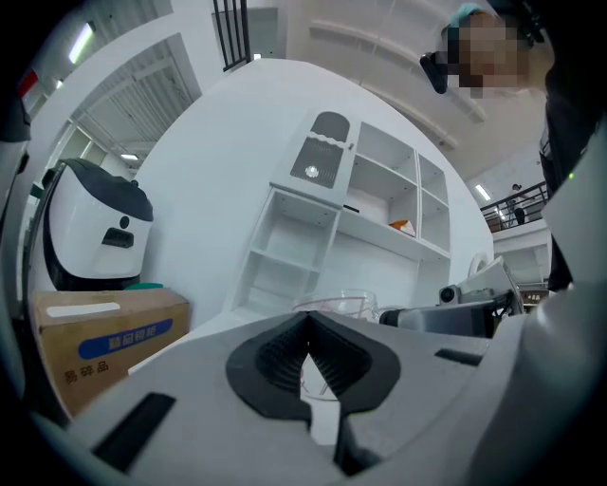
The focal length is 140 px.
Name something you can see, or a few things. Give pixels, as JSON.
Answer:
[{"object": "cup", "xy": [333, 307]}]

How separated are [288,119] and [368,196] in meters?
0.855

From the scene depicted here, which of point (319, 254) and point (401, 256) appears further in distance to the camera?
point (401, 256)

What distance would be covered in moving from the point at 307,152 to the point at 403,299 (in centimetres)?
101.3

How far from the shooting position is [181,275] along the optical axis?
648 millimetres

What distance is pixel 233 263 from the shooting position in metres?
0.699

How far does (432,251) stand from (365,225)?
16.12 inches

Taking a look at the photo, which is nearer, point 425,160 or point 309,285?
point 309,285

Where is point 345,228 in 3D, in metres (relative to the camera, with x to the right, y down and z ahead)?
(0.212, -0.072, 0.719)

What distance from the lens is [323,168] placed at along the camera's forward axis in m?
0.570

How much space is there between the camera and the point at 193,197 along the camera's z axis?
0.733m

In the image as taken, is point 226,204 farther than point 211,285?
Yes

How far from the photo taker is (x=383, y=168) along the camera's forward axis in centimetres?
63.4

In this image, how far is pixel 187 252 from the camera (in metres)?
0.675

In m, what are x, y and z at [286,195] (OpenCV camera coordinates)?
(-0.069, -0.184, 0.541)

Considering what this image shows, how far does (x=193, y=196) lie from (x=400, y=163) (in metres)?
1.418

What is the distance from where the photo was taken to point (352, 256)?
788 millimetres

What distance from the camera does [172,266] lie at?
649 millimetres
